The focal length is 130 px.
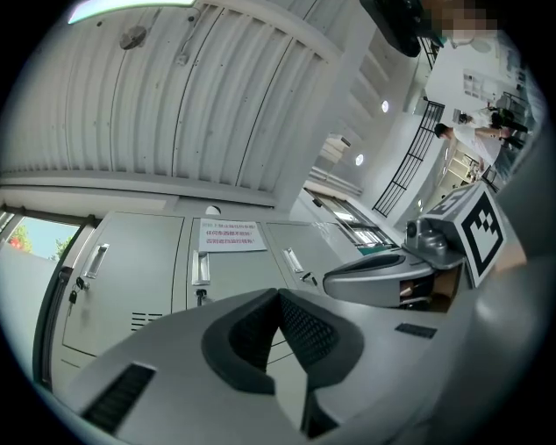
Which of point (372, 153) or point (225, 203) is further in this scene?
point (372, 153)

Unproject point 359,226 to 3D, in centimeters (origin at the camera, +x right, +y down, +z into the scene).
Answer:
(236.6, 13.3, 348.2)

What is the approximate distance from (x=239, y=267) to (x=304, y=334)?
0.31m

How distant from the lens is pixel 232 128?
3.564ft

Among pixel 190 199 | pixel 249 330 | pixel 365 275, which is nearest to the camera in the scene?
pixel 249 330

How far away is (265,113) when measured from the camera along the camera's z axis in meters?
1.09

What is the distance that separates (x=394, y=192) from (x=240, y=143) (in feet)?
20.94

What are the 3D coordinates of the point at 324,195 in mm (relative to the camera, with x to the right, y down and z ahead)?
(1759, -1037, 4851)

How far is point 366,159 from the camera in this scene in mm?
5101

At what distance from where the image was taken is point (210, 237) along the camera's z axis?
1.257 feet

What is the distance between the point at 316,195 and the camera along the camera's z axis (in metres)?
4.52

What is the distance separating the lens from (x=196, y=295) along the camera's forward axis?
22.5 cm

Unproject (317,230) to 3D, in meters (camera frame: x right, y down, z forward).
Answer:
(0.207, 0.042, 0.685)

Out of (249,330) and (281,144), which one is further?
(281,144)

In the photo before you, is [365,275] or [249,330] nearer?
[249,330]

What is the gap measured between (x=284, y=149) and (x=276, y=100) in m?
0.54

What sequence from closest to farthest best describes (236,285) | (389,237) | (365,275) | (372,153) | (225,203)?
(365,275) → (236,285) → (225,203) → (389,237) → (372,153)

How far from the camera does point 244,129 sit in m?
1.13

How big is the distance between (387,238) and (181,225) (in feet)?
18.66

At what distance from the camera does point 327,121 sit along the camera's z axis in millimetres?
1100

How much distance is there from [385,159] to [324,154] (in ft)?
10.35

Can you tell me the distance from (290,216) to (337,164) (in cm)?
444.7

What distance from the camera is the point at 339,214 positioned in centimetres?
369.4
